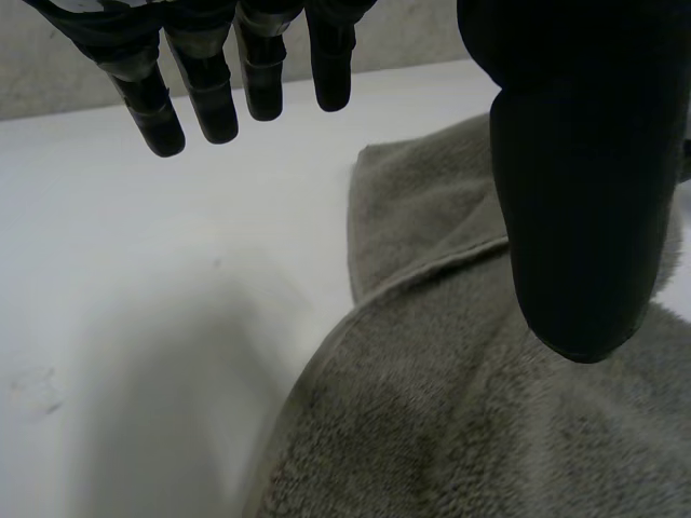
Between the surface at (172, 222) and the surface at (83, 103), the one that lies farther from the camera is the surface at (83, 103).
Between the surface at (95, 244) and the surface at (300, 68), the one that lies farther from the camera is the surface at (300, 68).
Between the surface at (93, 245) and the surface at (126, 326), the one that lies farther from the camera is the surface at (93, 245).
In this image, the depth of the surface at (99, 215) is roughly 0.43 metres.
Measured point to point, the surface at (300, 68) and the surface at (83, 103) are 0.36 metres apart.
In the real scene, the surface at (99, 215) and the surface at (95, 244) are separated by 0.04 metres, point to point.
